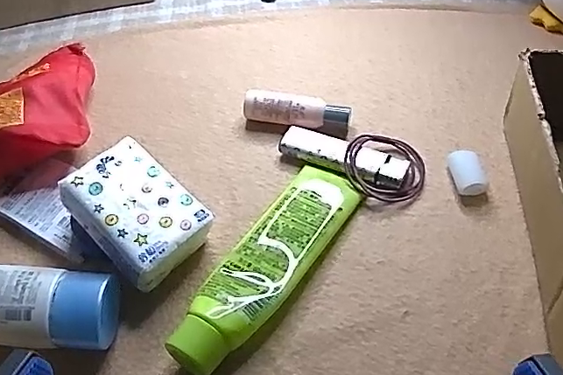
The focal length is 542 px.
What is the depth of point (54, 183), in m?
0.340
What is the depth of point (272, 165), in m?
0.347
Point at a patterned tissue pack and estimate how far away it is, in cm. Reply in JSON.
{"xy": [139, 219], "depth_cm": 28.1}
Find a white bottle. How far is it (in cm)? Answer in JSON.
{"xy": [13, 306], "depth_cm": 26.1}
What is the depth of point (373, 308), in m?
0.280
